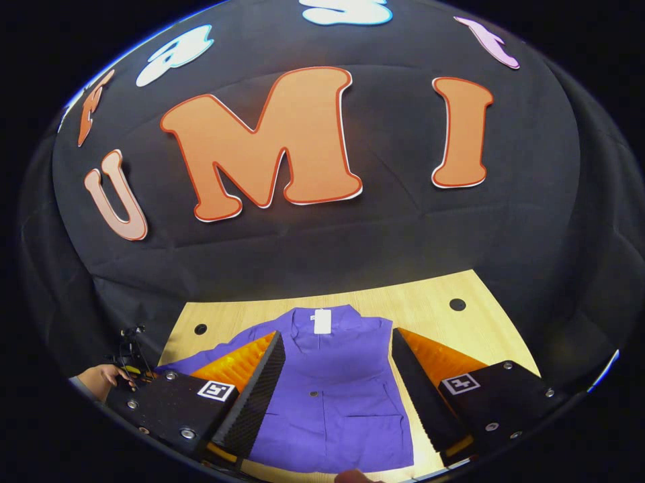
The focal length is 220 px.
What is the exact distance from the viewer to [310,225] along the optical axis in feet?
1.566

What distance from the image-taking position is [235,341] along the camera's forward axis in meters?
0.551

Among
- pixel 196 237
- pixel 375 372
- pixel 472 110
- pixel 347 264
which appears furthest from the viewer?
pixel 347 264

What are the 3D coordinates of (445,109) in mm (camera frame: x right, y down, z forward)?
(236, -299, 294)

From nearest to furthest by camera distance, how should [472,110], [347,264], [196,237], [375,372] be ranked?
[472,110], [375,372], [196,237], [347,264]

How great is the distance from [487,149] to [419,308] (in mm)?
539

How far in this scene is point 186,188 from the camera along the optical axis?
38.1cm

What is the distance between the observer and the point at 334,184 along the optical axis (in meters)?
0.407

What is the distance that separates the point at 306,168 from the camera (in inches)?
14.91

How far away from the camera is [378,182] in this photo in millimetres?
411

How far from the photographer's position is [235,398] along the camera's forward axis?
6.4 cm

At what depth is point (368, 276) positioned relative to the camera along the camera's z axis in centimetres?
63.2

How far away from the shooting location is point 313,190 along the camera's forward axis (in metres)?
0.413

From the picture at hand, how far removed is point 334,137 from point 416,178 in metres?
0.197

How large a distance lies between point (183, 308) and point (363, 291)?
2.311ft

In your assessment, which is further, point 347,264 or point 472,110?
point 347,264

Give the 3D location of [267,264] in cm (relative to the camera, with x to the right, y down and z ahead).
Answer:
(-15.0, 7.0, 56.5)

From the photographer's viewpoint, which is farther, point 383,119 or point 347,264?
point 347,264

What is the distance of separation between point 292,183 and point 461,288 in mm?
643

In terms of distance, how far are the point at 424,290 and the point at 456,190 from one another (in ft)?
1.282

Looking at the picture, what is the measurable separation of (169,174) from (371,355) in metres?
0.670

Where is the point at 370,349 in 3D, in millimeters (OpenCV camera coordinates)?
(122, 314, 482)
